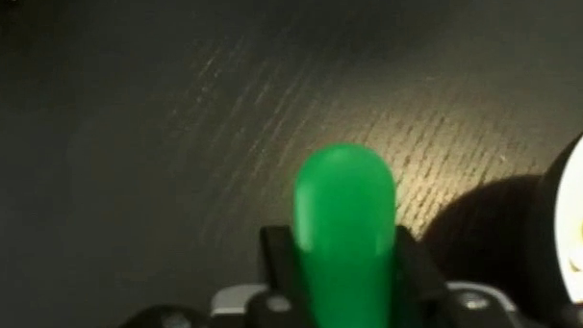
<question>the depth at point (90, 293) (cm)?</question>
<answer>roughly 26.8 centimetres</answer>
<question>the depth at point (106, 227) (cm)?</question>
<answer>roughly 27.6 centimetres</answer>
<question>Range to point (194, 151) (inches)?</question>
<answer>roughly 11.5 inches</answer>
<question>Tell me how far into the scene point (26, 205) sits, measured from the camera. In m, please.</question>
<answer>roughly 0.273 metres</answer>
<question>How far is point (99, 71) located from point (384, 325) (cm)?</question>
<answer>roughly 18.6 centimetres</answer>
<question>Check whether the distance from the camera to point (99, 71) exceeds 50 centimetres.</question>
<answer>no</answer>
